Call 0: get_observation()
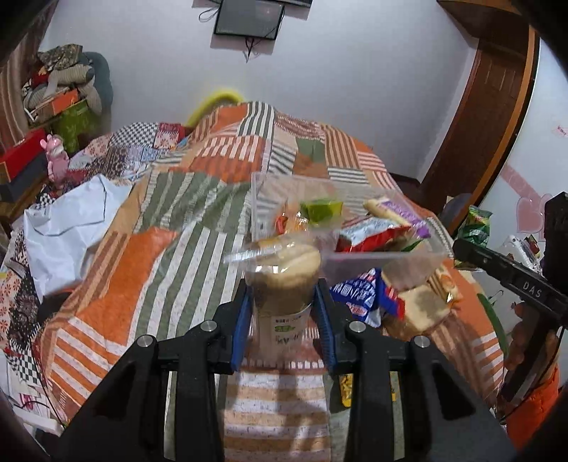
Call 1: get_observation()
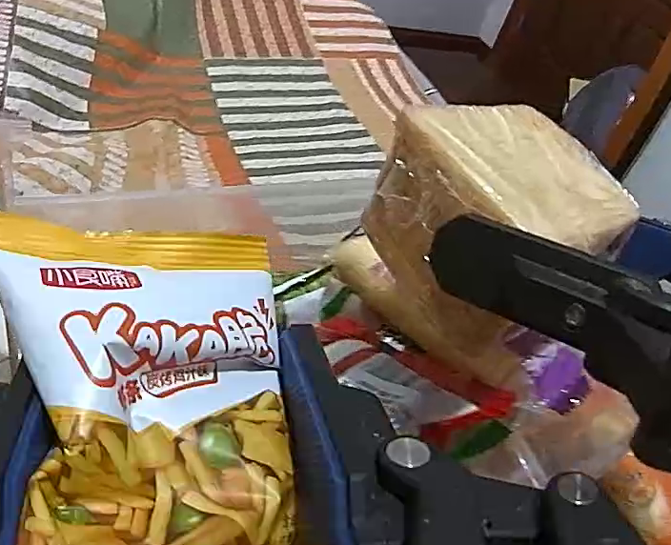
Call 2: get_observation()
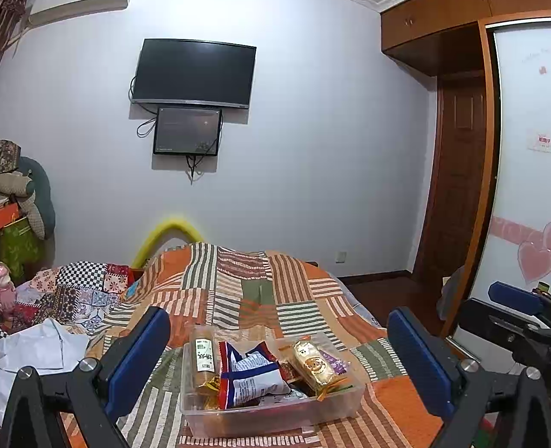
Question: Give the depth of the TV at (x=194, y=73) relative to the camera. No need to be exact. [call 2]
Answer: ~134 centimeters

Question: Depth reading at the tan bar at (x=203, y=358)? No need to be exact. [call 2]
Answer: ~34 centimeters

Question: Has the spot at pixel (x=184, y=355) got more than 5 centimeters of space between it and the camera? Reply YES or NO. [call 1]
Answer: YES

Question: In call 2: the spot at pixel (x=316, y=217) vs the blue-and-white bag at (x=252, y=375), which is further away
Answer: the spot at pixel (x=316, y=217)

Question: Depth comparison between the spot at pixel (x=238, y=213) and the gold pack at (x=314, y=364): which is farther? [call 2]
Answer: the spot at pixel (x=238, y=213)

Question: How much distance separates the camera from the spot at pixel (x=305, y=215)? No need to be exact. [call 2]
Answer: ~189 centimeters

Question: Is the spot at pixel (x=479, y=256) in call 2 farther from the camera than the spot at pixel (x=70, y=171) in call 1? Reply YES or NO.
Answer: YES

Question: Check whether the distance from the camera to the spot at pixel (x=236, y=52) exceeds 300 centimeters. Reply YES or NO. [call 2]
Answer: NO

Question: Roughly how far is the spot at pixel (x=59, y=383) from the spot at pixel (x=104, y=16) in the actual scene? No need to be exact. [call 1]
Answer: ~48 centimeters

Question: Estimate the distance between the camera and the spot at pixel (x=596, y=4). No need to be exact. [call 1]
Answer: ~181 centimeters

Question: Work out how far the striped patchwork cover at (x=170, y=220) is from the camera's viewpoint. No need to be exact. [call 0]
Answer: ~28 centimeters

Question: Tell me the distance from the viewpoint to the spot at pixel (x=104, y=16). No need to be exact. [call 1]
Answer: ~46 centimeters

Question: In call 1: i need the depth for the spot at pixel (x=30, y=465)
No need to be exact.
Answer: ~8 centimeters

